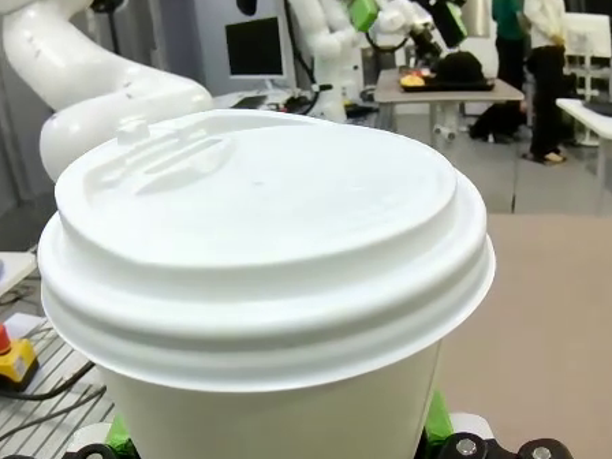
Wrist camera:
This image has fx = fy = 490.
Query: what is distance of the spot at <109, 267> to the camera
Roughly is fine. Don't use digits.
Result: sixty-eight millimetres
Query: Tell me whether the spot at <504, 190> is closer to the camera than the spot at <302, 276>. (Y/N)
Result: N
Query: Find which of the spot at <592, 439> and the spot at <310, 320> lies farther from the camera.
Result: the spot at <592, 439>
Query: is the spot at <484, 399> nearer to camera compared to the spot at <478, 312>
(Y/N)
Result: Y
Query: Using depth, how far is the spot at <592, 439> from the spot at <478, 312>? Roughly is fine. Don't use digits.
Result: two hundred eleven millimetres
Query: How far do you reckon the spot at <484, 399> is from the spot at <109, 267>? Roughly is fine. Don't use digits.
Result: four hundred three millimetres
